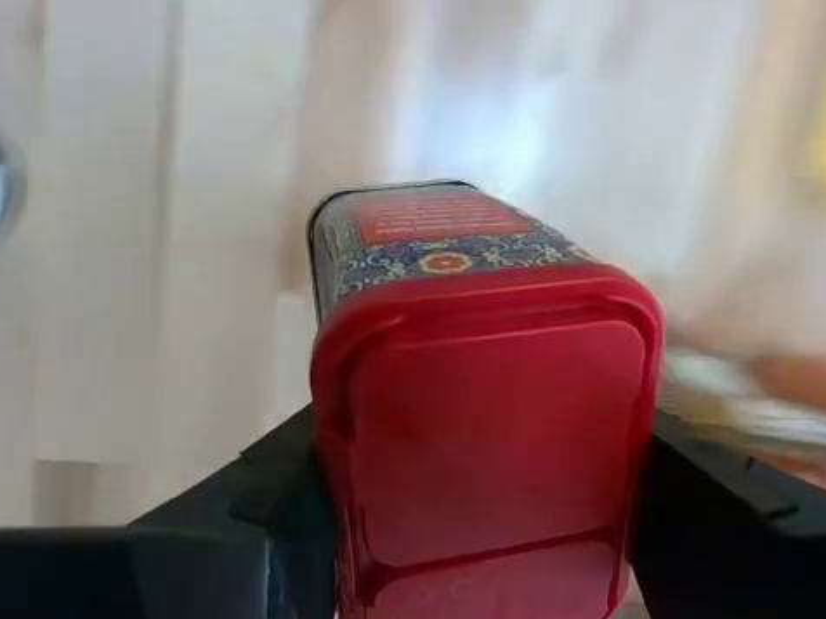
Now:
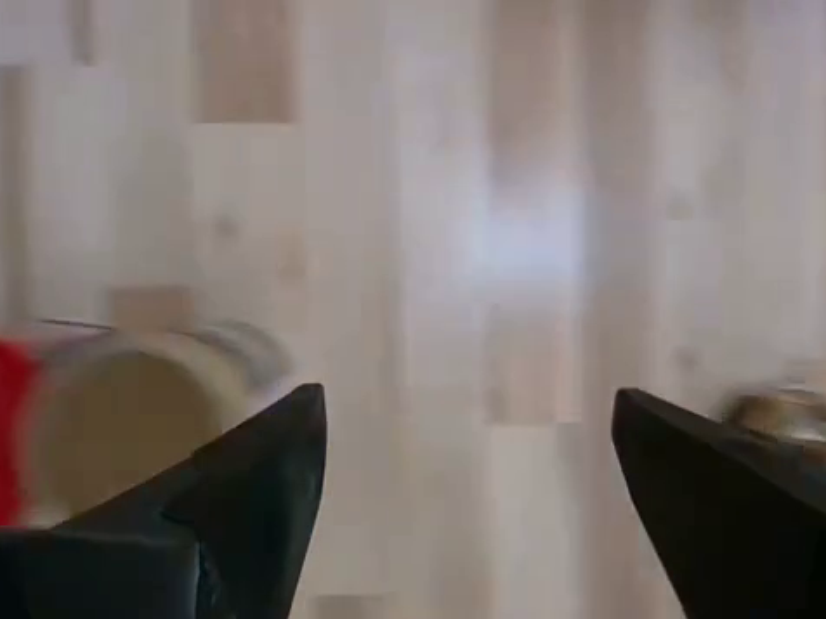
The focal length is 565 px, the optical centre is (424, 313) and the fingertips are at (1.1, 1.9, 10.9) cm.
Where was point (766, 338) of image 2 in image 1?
[625, 243]
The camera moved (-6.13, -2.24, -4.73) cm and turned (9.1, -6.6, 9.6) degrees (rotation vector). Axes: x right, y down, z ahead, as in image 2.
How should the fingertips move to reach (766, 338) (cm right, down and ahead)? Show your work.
Same point in image 1: (625, 243)
Lens distortion: small
With the camera's turn undone = (625, 243) rotated by (-9.1, 6.6, -9.6) degrees = (691, 292)
Disparity in x = 691 − 766 = -75 px
Pixels from centre = 691 − 424 = 267 px
Depth = (focal length × move right − pixels from centre × move ahead) ÷ disparity = (565 × (-6.13) − 267 × (-4.73)) ÷ (-75) = (-3463.45 − (-1262.91)) ÷ (-75) = -2200.54 ÷ (-75) = 29.3 cm
Right of the camera ≈ 17.9 cm
Down from the camera ≈ 1.3 cm
Offset = (right, down, depth) − fingertips = (17.9, 1.3, 29.3) − (1.1, 1.9, 10.9) = (16.8, -0.6, 18.4) cm
Between the fingers? no
